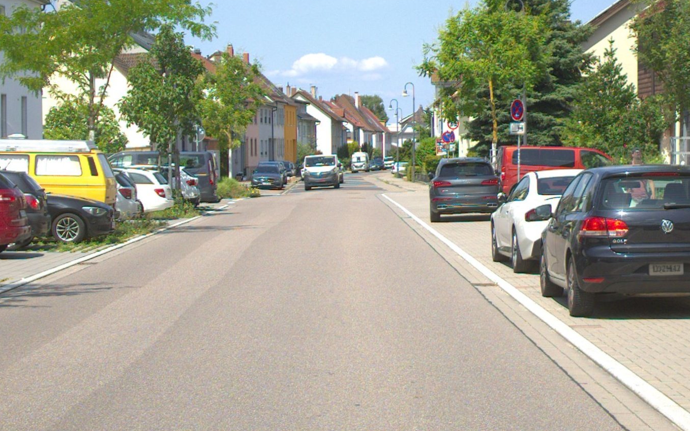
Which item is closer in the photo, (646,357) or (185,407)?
(185,407)

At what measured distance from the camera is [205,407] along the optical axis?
1095 cm

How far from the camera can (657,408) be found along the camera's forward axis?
11057 millimetres

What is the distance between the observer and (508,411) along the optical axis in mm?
10733

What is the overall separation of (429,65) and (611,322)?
33.7 metres

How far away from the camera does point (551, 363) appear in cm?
1338

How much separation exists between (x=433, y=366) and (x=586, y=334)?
107 inches

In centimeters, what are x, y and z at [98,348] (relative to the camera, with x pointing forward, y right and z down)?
(1455, -205, 110)

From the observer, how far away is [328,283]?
2196 centimetres

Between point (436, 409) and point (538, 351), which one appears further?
point (538, 351)

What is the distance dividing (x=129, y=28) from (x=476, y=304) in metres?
20.2

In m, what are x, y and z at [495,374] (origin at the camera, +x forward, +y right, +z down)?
(12.58, 1.09, 1.14)

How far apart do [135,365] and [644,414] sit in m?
4.22

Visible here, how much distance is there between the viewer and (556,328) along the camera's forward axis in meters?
16.3

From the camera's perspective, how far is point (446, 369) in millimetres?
12974

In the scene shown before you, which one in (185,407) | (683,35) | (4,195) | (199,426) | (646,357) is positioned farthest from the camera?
(4,195)

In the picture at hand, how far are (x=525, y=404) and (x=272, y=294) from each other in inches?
366

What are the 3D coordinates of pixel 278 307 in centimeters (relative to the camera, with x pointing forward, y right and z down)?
(1838, -70, 97)

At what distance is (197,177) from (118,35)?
720 inches

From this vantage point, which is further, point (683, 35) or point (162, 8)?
point (162, 8)

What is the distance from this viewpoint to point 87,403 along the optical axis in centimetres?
1113

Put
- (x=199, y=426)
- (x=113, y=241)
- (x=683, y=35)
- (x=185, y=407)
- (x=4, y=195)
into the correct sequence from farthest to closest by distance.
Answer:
1. (x=113, y=241)
2. (x=4, y=195)
3. (x=683, y=35)
4. (x=185, y=407)
5. (x=199, y=426)

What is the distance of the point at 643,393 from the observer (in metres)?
11.7
